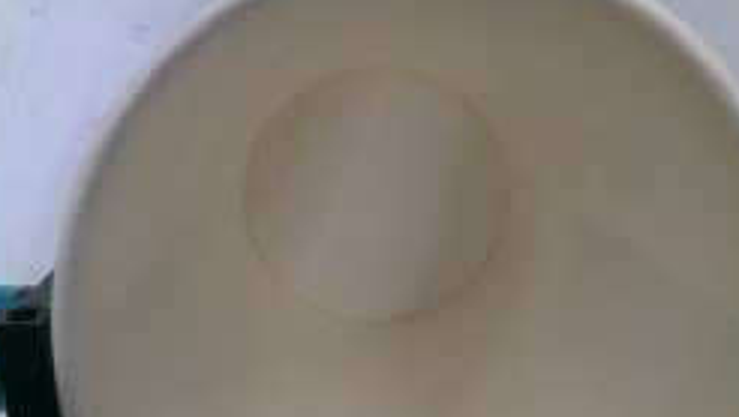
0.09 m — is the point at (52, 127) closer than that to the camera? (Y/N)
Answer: N.
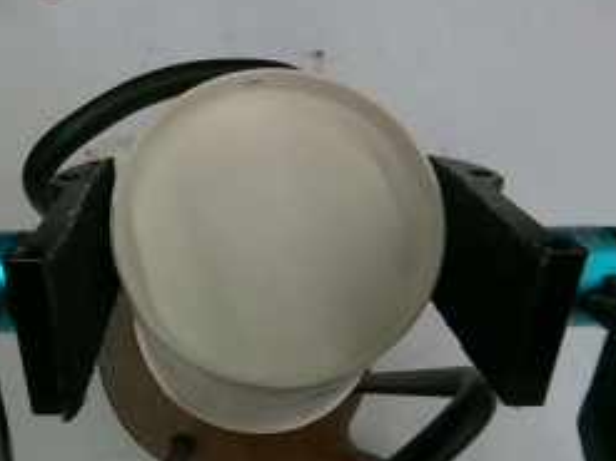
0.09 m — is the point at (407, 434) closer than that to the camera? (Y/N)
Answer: N.
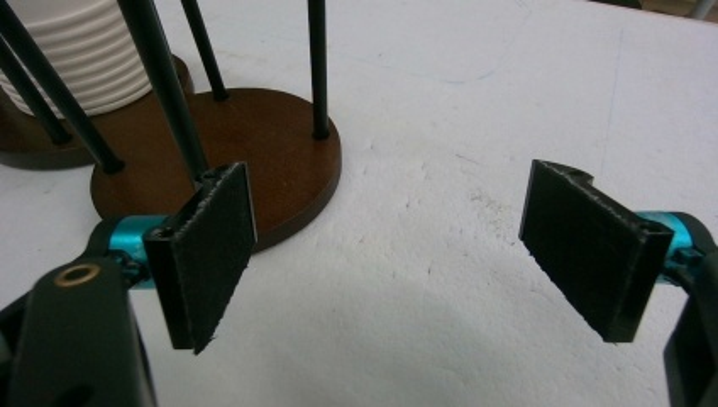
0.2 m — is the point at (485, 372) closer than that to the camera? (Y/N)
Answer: Y.
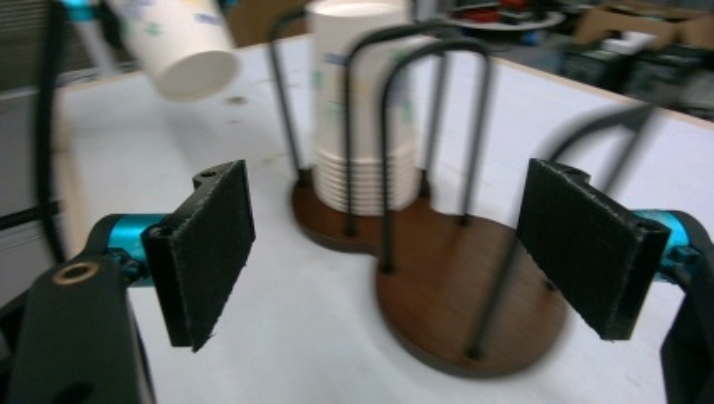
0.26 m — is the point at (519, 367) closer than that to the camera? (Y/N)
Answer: Y.
